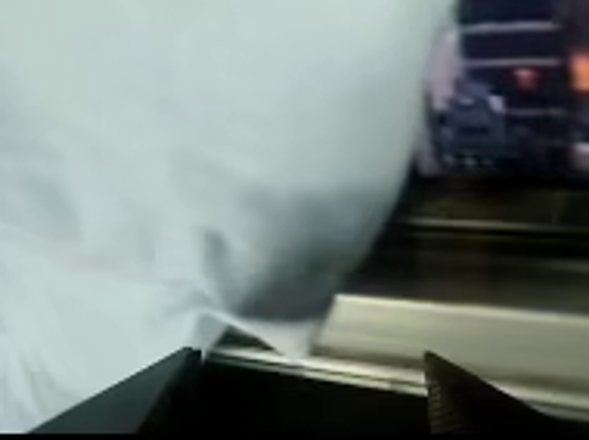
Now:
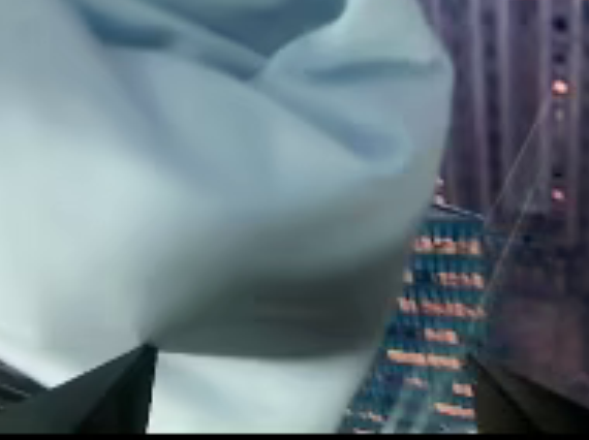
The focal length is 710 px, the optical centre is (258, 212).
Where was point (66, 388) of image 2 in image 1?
on the gripper
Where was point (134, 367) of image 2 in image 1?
on the gripper
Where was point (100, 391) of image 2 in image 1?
on the gripper
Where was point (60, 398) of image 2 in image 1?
on the gripper
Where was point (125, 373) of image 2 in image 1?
on the gripper
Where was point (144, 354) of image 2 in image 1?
on the gripper
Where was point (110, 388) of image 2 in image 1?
on the gripper
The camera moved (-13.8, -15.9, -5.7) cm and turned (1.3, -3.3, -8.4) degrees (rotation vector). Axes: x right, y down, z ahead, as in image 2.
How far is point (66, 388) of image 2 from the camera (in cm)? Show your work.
Match in image 1: it moves with the camera, so can't triangulate
Depth by eye ≈ 13.3 cm
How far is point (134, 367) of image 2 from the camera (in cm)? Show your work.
Match in image 1: it moves with the camera, so can't triangulate
Depth by eye ≈ 14.9 cm
